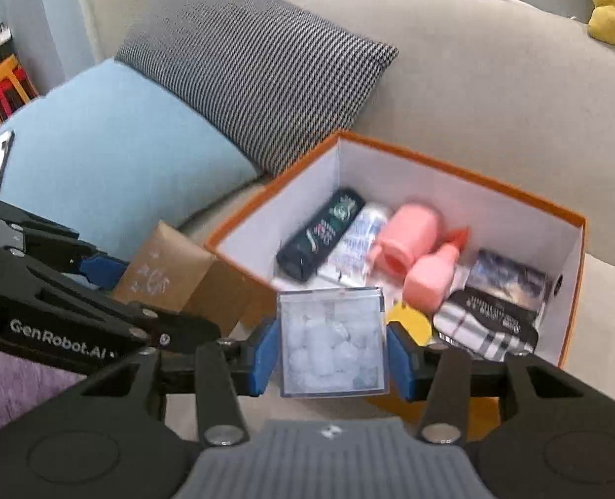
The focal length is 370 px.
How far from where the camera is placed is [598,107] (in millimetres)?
305

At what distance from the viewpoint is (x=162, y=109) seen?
1.620 feet

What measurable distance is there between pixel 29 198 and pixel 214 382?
42.6 centimetres

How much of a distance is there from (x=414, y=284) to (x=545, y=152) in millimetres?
243

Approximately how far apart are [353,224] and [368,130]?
0.17m

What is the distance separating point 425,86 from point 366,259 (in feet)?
0.82

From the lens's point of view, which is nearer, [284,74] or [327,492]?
[327,492]

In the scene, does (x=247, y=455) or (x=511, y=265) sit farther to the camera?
(x=511, y=265)

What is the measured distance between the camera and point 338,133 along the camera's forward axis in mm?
401

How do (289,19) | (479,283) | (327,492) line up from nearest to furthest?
(327,492)
(479,283)
(289,19)

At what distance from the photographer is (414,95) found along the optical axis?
1.466 feet

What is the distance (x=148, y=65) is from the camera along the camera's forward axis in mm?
532

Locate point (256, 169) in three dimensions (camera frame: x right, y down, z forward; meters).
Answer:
(-0.077, -0.118, 0.536)

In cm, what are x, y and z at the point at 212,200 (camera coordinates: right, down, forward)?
(-13.7, -7.0, 51.4)

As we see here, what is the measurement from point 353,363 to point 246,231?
0.788 feet

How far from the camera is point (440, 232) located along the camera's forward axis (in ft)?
1.29

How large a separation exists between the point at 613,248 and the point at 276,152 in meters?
0.47

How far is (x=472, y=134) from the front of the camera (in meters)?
0.42

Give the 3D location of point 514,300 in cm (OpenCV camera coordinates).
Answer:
(20.6, 5.2, 32.3)

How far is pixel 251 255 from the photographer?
361 millimetres

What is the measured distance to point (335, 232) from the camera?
0.41 metres

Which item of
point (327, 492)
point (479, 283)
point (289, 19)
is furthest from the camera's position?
point (289, 19)

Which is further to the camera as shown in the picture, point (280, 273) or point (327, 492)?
point (280, 273)
